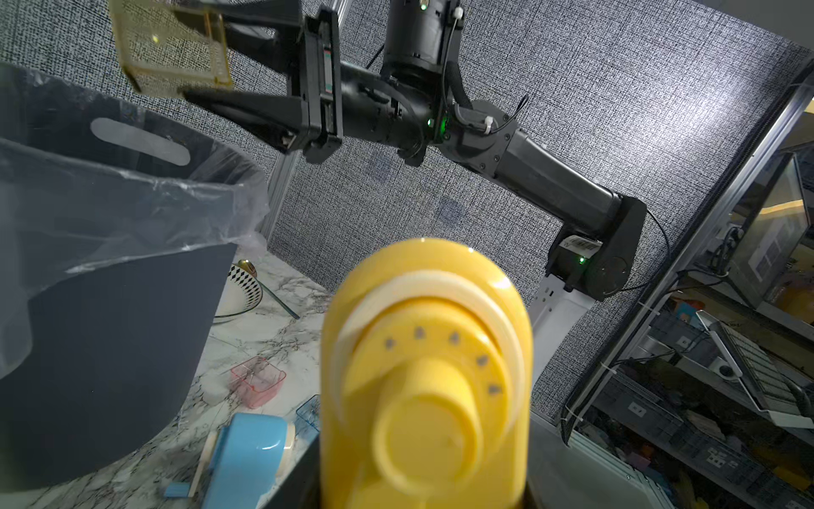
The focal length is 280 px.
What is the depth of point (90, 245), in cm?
16.4
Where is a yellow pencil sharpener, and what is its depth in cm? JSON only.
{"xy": [427, 329], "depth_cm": 5.7}
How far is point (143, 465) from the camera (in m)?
0.283
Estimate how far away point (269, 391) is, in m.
0.419
